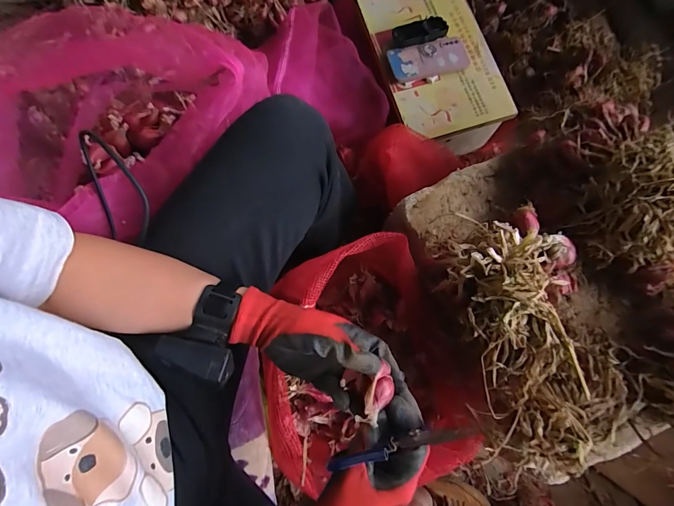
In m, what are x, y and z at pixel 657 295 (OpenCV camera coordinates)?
(0.444, 0.060, 0.467)

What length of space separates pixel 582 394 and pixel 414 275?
241 millimetres

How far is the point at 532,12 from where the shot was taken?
2.760 feet

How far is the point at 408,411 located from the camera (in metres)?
0.325

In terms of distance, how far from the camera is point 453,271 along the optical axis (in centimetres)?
43.1

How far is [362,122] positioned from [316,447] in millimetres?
612

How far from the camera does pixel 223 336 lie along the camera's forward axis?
0.331m

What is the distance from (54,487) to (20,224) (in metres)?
0.178

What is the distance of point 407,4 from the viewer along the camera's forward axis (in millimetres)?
780

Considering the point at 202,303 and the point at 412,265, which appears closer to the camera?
the point at 202,303

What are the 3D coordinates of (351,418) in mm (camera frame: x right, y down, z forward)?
(21, 243, 493)

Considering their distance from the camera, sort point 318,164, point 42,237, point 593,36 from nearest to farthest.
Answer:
1. point 42,237
2. point 318,164
3. point 593,36

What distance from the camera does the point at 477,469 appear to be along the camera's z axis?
0.743m

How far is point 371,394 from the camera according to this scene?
322mm

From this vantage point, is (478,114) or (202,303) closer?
(202,303)

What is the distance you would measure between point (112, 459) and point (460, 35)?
3.015 ft

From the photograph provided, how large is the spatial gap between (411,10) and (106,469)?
0.942m

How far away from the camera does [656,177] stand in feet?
1.331

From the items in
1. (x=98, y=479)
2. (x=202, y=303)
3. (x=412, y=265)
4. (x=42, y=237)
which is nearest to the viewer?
(x=98, y=479)

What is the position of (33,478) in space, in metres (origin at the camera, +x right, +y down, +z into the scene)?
(-0.160, 0.119, 0.177)

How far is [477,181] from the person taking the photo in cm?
53.7

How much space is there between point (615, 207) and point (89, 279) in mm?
589

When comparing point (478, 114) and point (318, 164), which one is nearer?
point (318, 164)
